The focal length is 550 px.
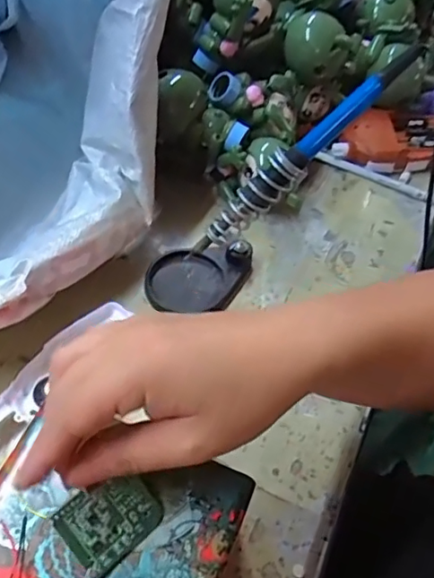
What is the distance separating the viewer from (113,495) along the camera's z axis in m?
0.24

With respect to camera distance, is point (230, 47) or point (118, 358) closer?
point (118, 358)

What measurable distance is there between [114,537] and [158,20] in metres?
0.34

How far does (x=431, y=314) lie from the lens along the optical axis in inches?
12.39

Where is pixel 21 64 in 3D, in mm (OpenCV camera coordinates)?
(-221, -253, 623)

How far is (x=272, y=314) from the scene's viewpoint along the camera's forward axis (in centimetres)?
24.9

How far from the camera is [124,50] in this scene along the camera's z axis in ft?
1.27

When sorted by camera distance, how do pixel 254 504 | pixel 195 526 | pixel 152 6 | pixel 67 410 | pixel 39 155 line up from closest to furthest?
pixel 67 410
pixel 195 526
pixel 254 504
pixel 152 6
pixel 39 155

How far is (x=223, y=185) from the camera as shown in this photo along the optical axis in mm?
509

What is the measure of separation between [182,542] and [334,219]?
34.3 centimetres

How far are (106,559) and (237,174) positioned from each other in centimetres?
34.5

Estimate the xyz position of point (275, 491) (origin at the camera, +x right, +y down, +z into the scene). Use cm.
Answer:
(3.8, 13.3, 35.4)

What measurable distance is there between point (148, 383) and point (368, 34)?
0.49m

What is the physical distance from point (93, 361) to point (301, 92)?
42.6cm

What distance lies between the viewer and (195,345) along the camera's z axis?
217 mm

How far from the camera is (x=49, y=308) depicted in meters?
0.42

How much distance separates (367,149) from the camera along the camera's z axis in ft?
1.77

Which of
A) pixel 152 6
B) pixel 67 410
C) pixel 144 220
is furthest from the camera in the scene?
pixel 144 220

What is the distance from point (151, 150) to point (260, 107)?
0.13 metres

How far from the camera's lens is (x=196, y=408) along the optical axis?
212 mm

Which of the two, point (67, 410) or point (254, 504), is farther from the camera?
point (254, 504)

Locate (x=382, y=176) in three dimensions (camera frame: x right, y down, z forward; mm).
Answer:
(160, -109, 544)

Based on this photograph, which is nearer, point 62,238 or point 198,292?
point 62,238
